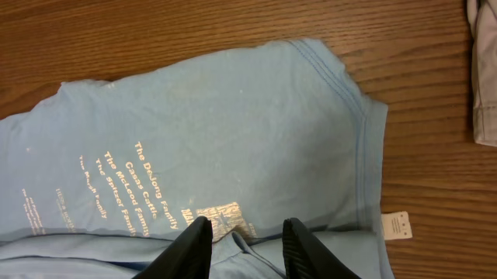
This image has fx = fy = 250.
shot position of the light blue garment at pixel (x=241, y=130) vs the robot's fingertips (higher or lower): higher
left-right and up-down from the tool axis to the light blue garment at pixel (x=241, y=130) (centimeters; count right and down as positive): [-1, 3]
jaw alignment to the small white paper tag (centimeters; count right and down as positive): [14, 11]
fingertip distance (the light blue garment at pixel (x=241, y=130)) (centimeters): 17
